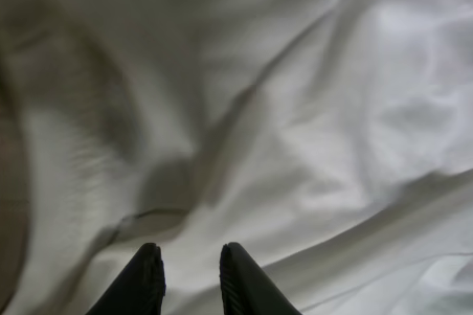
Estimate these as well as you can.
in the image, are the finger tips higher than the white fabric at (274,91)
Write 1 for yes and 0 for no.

0.

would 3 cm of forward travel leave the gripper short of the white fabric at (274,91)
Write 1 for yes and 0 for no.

1

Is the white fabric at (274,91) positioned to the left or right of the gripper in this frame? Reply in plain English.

For alignment with the white fabric at (274,91), the direction of travel is right.

